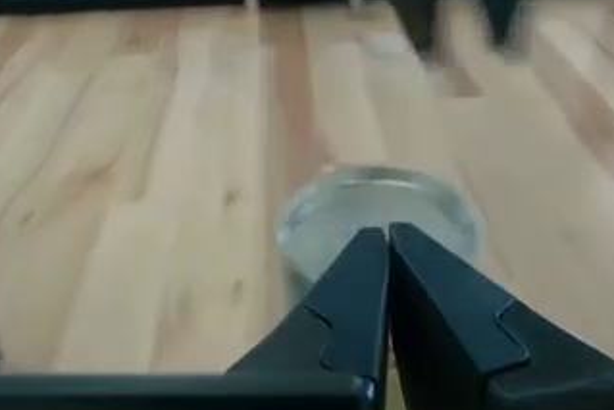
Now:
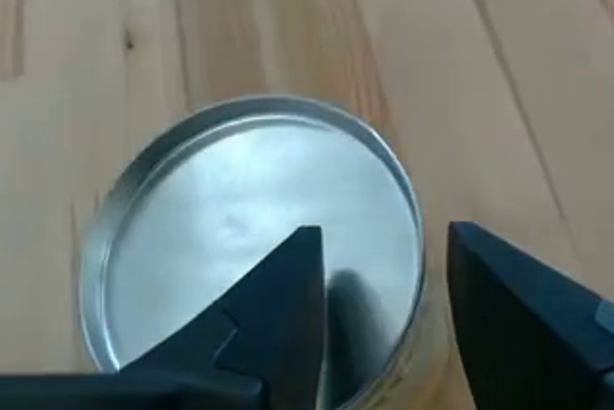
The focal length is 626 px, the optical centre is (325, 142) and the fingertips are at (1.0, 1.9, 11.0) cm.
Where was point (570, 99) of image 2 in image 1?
[545, 284]
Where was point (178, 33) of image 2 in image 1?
[267, 200]
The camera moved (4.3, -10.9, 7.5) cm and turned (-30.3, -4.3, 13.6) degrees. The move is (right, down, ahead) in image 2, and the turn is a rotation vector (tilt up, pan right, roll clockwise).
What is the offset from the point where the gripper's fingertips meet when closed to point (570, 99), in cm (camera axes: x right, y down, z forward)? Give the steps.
Same point in image 1: (545, 284)
Lens distortion: small
With the camera's turn undone = (545, 284) rotated by (30.3, 4.3, -13.6) degrees = (599, -122)
Parallax in y = -122 - 99 = -221 px
Pixels from centre = -122 - 142 = -264 px
Depth = (focal length * move down - pixels from centre * move ahead) / parallax = (626 * (-10.9) - (-264) * 7.5) / (-221) = (-6823.4 - (-1980)) / (-221) = -4843.4 / (-221) = 21.9 cm
Right of the camera = (x - centre x) * depth / focal length = (570 - 325) * 21.9 / 626 = 8.6 cm
Down from the camera = (y - centre y) * depth / focal length = (99 - 142) * 21.9 / 626 = -1.5 cm
From the fingertips = (right, down, depth) - fingertips = (8.6, -1.5, 21.9) - (1.0, 1.9, 11.0) = (7.6, -3.4, 10.9) cm
Would the fingertips close on that exact spot? no
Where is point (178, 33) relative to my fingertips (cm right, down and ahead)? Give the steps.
Same point in image 1: (267, 200)
Lens distortion: small
With the camera's turn undone = (267, 200) rotated by (30.3, 4.3, -13.6) degrees = (286, -138)
Parallax in y = -138 - 33 = -171 px
Pixels from centre = -138 - 142 = -280 px
Depth = (focal length * move down - pixels from centre * move ahead) / parallax = (626 * (-10.9) - (-280) * 7.5) / (-171) = (-6823.4 - (-2100)) / (-171) = -4723.4 / (-171) = 27.6 cm
Right of the camera = (x - centre x) * depth / focal length = (178 - 325) * 27.6 / 626 = -6.5 cm
Down from the camera = (y - centre y) * depth / focal length = (33 - 142) * 27.6 / 626 = -4.8 cm
From the fingertips = (right, down, depth) - fingertips = (-6.5, -4.8, 27.6) - (1.0, 1.9, 11.0) = (-7.5, -6.7, 16.6) cm
Would the fingertips close on that exact spot? no
